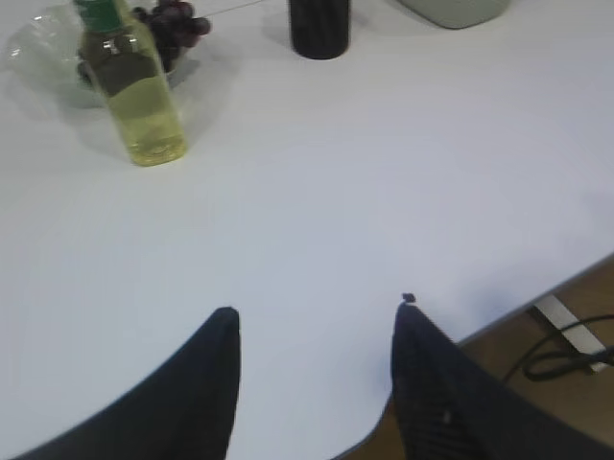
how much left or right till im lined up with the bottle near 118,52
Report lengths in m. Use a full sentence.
The arm's lateral step to align the jaws with the bottle near 118,52 is 0.164 m left.
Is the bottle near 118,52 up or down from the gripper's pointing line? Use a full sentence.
In the end effector's frame, the vertical direction toward the bottle near 118,52 is up.
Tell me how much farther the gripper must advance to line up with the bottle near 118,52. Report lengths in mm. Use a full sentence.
For the fingertips to be even with the bottle near 118,52, the arm must advance 322 mm.
